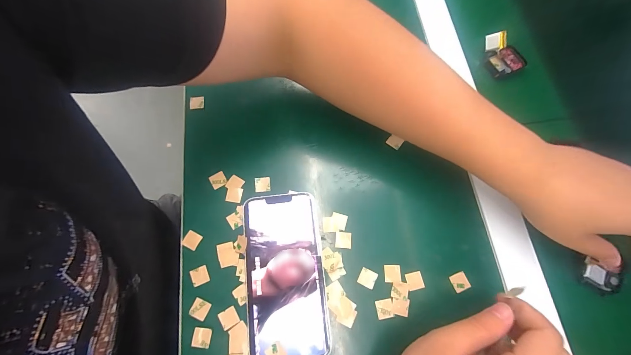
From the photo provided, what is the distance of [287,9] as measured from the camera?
195mm

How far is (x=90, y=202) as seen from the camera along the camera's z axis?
20.1cm

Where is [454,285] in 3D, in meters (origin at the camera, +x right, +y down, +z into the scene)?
(0.130, 0.101, 0.260)

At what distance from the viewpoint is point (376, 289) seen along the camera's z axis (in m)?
0.258

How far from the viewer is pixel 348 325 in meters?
0.248

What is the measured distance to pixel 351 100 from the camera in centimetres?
24.7

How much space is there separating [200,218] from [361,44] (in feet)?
0.706

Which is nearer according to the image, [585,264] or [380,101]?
[380,101]

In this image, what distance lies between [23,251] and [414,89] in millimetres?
270

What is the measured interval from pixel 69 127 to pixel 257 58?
0.422ft

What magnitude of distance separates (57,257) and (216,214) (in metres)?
0.122

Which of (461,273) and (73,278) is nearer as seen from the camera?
(73,278)

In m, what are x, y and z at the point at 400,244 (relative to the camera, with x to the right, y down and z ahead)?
(0.084, 0.066, 0.274)

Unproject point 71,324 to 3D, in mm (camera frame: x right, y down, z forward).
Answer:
(-175, 105, 201)

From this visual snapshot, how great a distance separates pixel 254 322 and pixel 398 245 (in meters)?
0.150

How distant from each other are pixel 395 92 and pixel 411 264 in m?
0.159

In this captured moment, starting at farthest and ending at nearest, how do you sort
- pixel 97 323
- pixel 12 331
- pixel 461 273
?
pixel 461 273
pixel 97 323
pixel 12 331

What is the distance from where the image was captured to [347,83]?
0.234m

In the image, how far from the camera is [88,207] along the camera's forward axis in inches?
7.90

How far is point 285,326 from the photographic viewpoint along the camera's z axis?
24.1 cm

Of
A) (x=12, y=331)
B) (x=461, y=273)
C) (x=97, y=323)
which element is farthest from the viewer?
(x=461, y=273)

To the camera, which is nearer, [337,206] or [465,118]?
[465,118]

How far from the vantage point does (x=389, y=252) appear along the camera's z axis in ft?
0.887
